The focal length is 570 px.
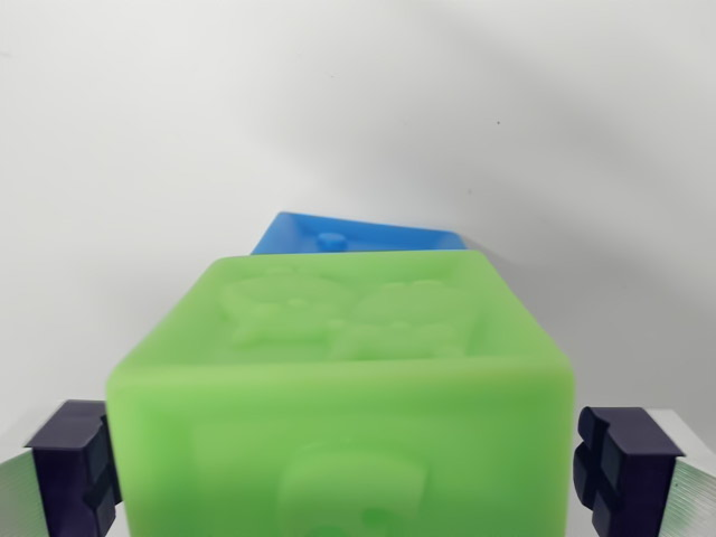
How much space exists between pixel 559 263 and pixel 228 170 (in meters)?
0.099

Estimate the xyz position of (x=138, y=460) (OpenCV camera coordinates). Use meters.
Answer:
(-0.027, 0.023, 0.069)

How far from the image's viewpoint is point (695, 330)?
0.566 ft

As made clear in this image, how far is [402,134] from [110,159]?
82 mm

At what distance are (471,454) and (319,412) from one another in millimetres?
20

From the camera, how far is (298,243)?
0.453ft

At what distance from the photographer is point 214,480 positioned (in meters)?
0.069

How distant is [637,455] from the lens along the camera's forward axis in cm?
9.0

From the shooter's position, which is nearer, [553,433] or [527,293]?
[553,433]

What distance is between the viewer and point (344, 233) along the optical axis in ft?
0.509

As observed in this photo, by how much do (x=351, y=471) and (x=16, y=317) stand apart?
146mm

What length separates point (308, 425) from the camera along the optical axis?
0.228 feet

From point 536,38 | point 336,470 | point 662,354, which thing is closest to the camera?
point 336,470

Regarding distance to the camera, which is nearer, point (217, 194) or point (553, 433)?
point (553, 433)

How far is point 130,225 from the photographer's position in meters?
0.164

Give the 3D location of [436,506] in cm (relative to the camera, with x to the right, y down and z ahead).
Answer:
(0.9, 3.0, 7.3)

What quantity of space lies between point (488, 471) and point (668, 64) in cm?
13.0

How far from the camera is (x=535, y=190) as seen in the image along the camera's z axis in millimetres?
161

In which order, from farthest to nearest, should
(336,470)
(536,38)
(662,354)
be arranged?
(662,354) → (536,38) → (336,470)

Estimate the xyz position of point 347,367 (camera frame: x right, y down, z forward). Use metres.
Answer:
(-0.002, 0.012, 0.070)

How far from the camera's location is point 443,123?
156mm

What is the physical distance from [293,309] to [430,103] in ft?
0.304

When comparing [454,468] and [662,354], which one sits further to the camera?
[662,354]
